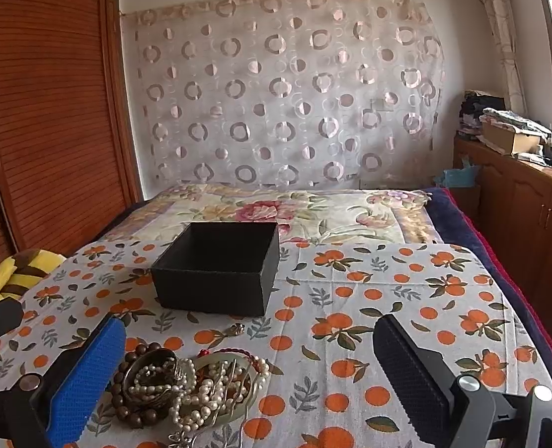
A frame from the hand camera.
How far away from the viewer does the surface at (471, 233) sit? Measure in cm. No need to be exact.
99 centimeters.
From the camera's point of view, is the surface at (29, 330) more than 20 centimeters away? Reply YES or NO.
YES.
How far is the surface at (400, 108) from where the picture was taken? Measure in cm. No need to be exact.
193 centimeters.
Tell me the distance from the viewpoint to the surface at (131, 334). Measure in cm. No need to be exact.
29 centimeters.
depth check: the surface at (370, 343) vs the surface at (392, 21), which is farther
The surface at (392, 21).
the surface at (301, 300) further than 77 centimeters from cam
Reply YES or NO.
NO.
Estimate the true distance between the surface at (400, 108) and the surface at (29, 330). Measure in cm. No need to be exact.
226 centimeters.
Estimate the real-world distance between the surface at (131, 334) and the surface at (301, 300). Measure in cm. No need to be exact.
20 centimeters.
